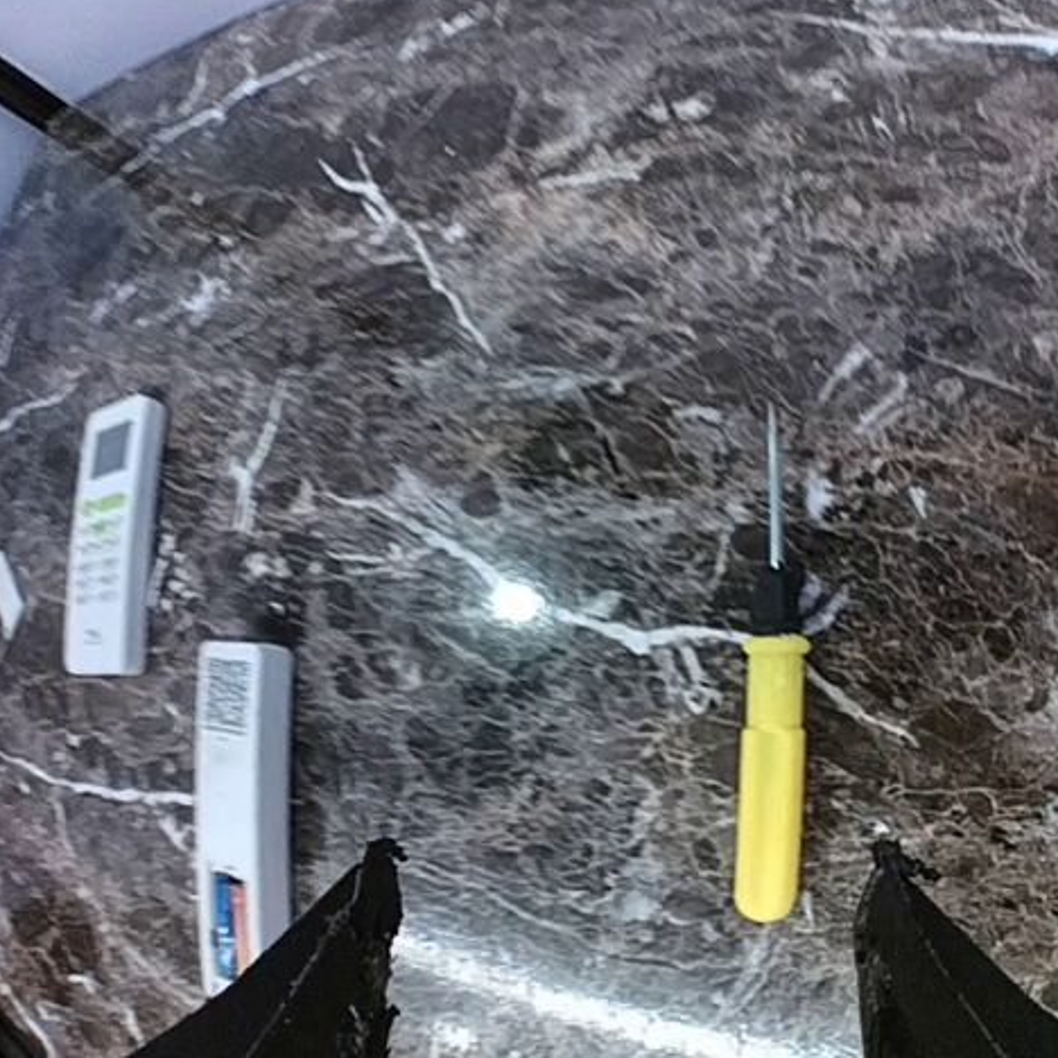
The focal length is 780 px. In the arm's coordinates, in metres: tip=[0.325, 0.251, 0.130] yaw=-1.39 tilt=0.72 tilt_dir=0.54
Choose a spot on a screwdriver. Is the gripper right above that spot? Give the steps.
Screwdriver: pixel (772, 740)
Going straight down, the gripper lands at: (752, 796)
Offset right in the picture ≈ 0.005 m
Offset up in the picture ≈ 0.015 m
Picture right, in the arm's axes = (cos(yaw), sin(yaw)) = (cos(-1.39), sin(-1.39)) = (0.180, -0.984)
Picture up, in the arm's axes = (-sin(yaw), cos(yaw)) = (0.984, 0.180)
Move = offset right × picture right + offset up × picture up = 0.005 × (0.180, -0.984) + 0.015 × (0.984, 0.180) = (0.016, -0.002) m
Goal = tip + move = (0.325, 0.251) + (0.016, -0.002) = (0.341, 0.249) m
Distance to move = √(0.016² + (-0.002)²) = 0.016 m
Lined up (within 0.02 m)? 0.016 < 0.02, so yes
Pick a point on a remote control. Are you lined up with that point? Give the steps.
Remote control: pixel (118, 475)
Going straight down, the gripper lands at: (752, 796)
Offset right in the picture ≈ -0.300 m
Offset up in the picture ≈ 0.122 m
Picture right, in the arm's axes = (cos(yaw), sin(yaw)) = (cos(-1.39), sin(-1.39)) = (0.180, -0.984)
Picture up, in the arm's axes = (-sin(yaw), cos(yaw)) = (0.984, 0.180)
Move = offset right × picture right + offset up × picture up = -0.300 × (0.180, -0.984) + 0.122 × (0.984, 0.180) = (0.066, 0.317) m
Goal = tip + move = (0.325, 0.251) + (0.066, 0.317) = (0.391, 0.568) m
Distance to move = √(0.066² + 0.317²) = 0.324 m
Lined up (within 0.02 m)? 0.324 ≥ 0.02, so no
